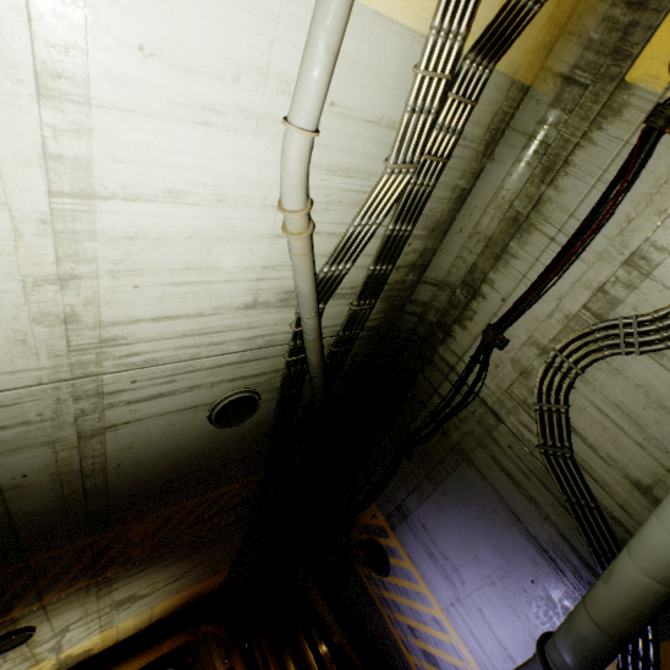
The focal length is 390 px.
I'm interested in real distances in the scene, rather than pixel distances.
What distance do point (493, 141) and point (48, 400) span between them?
5.92 m

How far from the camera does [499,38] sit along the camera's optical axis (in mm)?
3852

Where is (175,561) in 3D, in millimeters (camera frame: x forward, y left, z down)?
(9157, 3789, 5386)

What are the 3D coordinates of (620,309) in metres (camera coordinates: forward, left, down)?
(4.55, -3.29, -0.29)

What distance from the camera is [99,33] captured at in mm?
2391

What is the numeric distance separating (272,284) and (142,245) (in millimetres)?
1515

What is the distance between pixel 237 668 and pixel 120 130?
47.3 ft

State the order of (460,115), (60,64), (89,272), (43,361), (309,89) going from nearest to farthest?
(60,64) → (309,89) → (89,272) → (43,361) → (460,115)

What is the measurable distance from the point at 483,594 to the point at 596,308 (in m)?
5.11

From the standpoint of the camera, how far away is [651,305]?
433cm

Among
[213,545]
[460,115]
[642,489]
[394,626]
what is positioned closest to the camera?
[460,115]

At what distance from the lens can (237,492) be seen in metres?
8.25

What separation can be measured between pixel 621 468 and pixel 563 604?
2352 mm

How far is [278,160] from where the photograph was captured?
3578 millimetres

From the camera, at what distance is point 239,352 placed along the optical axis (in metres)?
5.14

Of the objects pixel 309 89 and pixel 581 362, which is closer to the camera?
pixel 309 89

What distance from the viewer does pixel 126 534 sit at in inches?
274

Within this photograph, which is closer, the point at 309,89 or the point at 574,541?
the point at 309,89

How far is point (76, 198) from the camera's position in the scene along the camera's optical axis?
2924 millimetres

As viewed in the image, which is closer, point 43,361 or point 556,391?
point 43,361

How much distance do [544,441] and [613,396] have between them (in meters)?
1.09

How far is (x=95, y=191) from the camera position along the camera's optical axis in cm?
296

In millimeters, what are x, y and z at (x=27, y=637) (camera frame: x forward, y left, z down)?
(7589, 6091, 5996)
